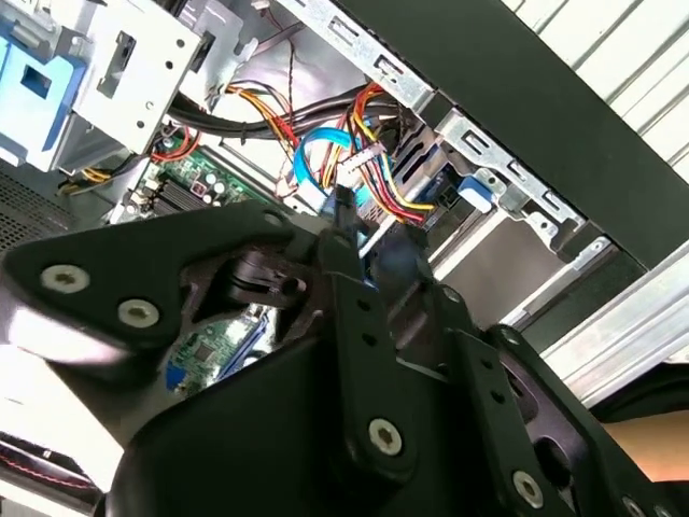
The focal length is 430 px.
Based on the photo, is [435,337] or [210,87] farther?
[210,87]

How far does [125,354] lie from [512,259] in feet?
0.86

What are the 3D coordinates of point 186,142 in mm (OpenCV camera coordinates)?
(-120, -87, 327)

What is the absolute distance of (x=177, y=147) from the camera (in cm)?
33.1

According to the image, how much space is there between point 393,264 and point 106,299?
3.69 inches

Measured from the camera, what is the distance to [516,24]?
0.509ft

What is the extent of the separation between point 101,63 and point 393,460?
0.20 metres

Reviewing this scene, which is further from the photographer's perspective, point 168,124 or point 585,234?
point 168,124

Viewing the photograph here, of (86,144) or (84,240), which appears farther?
(86,144)

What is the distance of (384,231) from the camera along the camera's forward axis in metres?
0.23

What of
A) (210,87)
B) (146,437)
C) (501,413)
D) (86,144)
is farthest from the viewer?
(210,87)

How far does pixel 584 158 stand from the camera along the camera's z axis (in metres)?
0.18

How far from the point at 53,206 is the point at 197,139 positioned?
131mm

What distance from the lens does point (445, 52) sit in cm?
16.1

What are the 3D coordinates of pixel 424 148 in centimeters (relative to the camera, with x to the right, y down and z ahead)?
(4.9, -6.5, 25.4)

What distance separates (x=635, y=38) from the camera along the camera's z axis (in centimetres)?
30.9

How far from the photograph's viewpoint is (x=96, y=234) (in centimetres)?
7.6

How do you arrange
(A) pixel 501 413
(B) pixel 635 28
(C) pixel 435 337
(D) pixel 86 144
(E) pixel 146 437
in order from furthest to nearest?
(B) pixel 635 28 > (D) pixel 86 144 > (C) pixel 435 337 > (A) pixel 501 413 > (E) pixel 146 437

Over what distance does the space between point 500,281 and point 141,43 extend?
0.779ft

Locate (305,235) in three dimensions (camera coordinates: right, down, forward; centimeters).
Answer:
(-1.0, -0.6, 11.5)

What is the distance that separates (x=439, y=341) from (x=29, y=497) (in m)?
0.37

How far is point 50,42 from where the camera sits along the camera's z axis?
0.17 m

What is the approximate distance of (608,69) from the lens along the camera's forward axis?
32.0 cm
